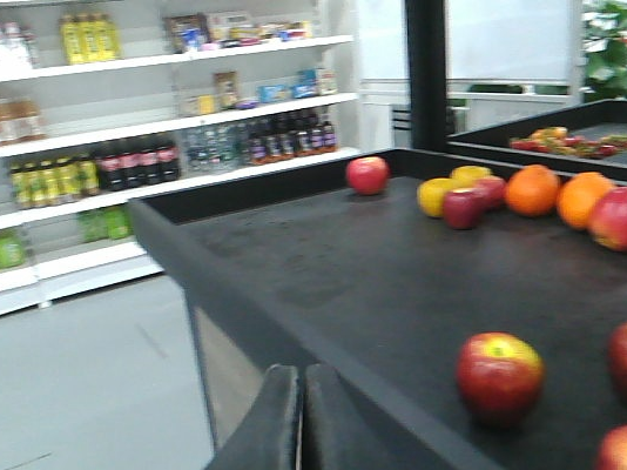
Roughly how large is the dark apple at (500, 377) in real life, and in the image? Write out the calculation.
True span ≈ 8.1 cm
Edge pixels: (500, 333), (500, 427)
Apparent span = 427 - 333 = 94 px
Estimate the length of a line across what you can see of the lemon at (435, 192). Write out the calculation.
True span ≈ 7.8 cm
Edge pixels: (424, 211), (444, 178)
Apparent span = sqrt((444 - 424)^2 + (211 - 178)^2) = 39 px
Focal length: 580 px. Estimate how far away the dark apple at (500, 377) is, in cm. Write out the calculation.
Depth = focal length * true span / apparent span = 580 * 8.1 / 94 = 50.0 cm
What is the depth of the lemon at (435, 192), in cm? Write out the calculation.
Depth = focal length * true span / apparent span = 580 * 7.8 / 39 = 116.0 cm
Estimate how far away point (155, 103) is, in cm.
305.7
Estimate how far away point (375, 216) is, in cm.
117.7
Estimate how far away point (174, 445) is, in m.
1.640
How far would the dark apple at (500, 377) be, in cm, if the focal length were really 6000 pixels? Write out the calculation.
Depth = focal length * true span / apparent span = 6000 * 8.1 / 94 = 517.0 cm
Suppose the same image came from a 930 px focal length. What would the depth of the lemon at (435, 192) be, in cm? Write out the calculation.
Depth = focal length * true span / apparent span = 930 * 7.8 / 39 = 186.0 cm
